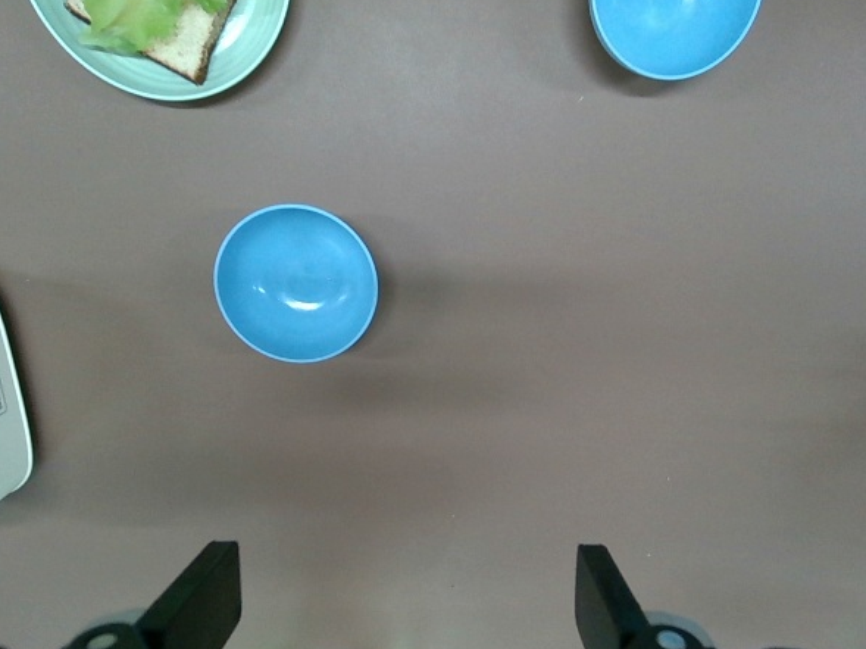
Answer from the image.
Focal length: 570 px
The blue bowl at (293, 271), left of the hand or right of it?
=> Left
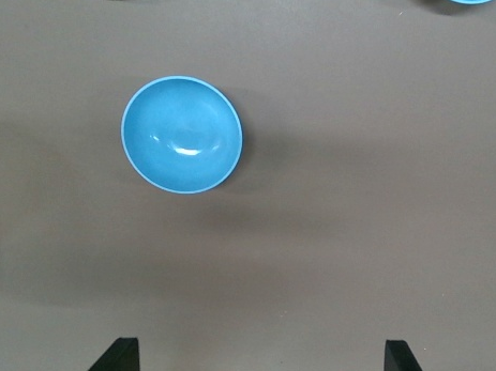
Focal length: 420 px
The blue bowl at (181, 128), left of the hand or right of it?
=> Left
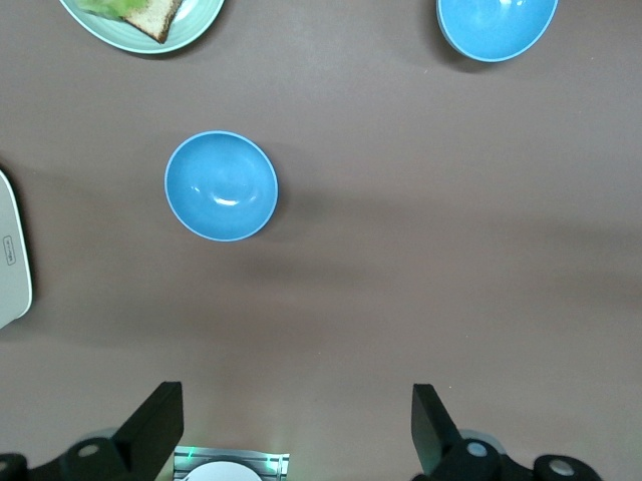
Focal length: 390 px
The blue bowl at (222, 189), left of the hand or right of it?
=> Left
